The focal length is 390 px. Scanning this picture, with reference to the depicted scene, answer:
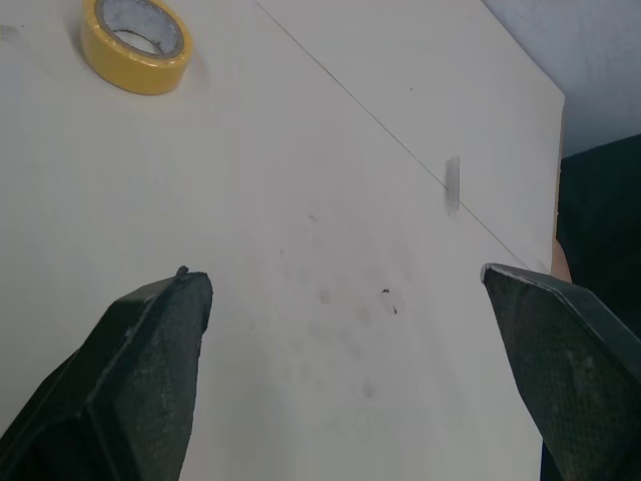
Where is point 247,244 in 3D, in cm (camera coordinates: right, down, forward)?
(-3.4, 0.1, 18.5)

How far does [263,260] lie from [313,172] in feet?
0.229

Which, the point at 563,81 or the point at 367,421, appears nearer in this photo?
the point at 367,421

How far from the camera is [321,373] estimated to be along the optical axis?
0.586ft

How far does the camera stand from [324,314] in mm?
194

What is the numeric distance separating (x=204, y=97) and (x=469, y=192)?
0.749 feet

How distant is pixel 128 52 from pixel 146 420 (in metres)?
0.161

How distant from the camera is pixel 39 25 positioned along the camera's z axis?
17.0cm

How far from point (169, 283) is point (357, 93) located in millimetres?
252

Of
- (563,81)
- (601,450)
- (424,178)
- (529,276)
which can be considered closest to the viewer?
(601,450)

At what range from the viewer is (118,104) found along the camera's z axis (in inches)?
6.95

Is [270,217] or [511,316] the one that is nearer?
[511,316]

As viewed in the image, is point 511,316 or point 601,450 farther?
point 511,316

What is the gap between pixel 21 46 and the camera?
162 mm

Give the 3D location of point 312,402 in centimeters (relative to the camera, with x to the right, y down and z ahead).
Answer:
(-0.3, 6.9, 17.0)

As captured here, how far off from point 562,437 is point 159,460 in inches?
2.72

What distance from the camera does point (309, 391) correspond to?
0.562ft

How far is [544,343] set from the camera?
2.92 inches

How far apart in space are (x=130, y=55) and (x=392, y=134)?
0.191 m

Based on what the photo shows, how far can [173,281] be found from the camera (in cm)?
8.4

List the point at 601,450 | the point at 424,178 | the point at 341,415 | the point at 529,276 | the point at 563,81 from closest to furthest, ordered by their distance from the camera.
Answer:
the point at 601,450 → the point at 529,276 → the point at 341,415 → the point at 424,178 → the point at 563,81

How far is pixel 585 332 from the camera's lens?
64mm

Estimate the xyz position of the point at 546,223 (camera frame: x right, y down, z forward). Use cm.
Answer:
(23.2, -1.8, 40.1)
